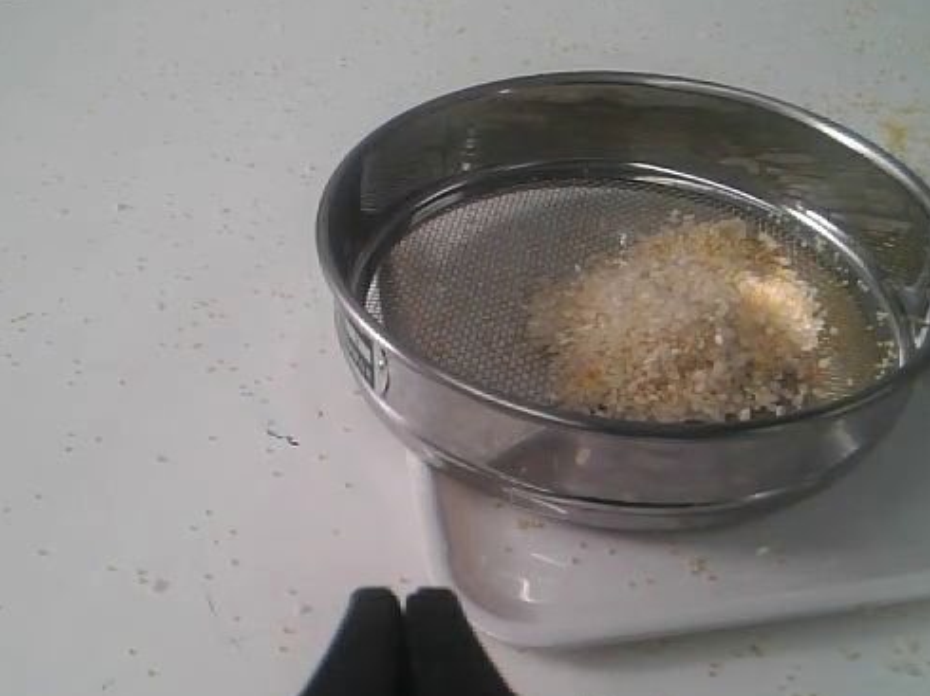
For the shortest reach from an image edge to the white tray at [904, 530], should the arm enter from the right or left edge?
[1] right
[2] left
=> 1
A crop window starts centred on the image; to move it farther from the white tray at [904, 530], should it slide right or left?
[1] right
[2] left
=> 2
